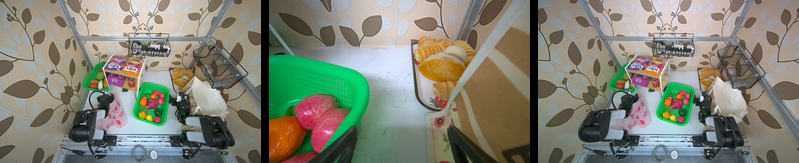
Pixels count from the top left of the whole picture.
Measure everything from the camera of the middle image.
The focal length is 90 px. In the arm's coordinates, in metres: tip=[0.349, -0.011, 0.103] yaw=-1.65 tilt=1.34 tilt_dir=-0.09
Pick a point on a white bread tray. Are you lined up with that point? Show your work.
White bread tray: pixel (424, 90)
Going straight down, the gripper lands at: (399, 155)
Gap right in the picture ≈ 0.066 m
Gap up in the picture ≈ 0.134 m
Picture right, in the arm's axes = (cos(yaw), sin(yaw)) = (cos(-1.65), sin(-1.65)) = (-0.079, -0.997)
Picture up, in the arm's axes = (-sin(yaw), cos(yaw)) = (0.997, -0.079)
Move = gap right · picture right + gap up · picture up = 0.066 · (-0.079, -0.997) + 0.134 · (0.997, -0.079) = (0.128, -0.076) m
New position = tip + move = (0.349, -0.011) + (0.128, -0.076) = (0.477, -0.087) m
Distance to move = √(0.128² + (-0.076)²) = 0.149 m
Lined up (within 0.02 m)? 0.149 ≥ 0.02, so no
